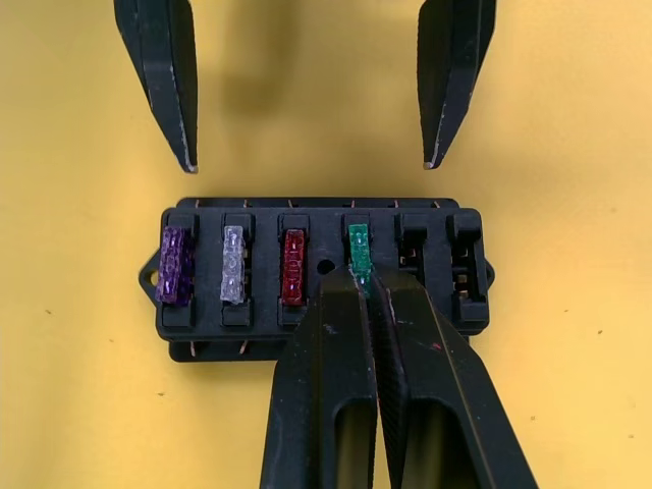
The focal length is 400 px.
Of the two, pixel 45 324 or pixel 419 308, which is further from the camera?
pixel 45 324

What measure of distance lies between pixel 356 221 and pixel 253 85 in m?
0.071

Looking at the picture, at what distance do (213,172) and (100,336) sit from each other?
64mm

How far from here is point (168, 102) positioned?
0.344ft

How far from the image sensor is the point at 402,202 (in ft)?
0.433

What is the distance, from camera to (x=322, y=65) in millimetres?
147

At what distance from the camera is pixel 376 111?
0.144 m

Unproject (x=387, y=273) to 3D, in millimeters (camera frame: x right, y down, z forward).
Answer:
(15, 7, 96)

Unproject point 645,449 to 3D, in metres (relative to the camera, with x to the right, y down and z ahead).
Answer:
(0.105, 0.067, 0.127)

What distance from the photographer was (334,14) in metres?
0.151

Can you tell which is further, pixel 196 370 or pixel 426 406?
pixel 196 370

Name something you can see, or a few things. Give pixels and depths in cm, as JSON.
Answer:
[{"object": "green fuse", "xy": [357, 248], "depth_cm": 10.5}, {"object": "pale grey fuse", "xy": [232, 265], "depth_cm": 10.3}, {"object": "purple fuse", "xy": [175, 265], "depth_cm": 10.1}, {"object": "red fuse", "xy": [292, 267], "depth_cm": 10.4}, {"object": "black fuse box", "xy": [267, 277], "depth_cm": 10.7}]

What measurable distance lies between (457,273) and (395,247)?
0.76 inches

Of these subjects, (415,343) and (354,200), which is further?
(354,200)

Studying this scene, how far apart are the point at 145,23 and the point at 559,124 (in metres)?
0.143

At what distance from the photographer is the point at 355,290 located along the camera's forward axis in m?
0.083

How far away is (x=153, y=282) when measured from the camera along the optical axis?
124 millimetres

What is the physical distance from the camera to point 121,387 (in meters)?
0.122
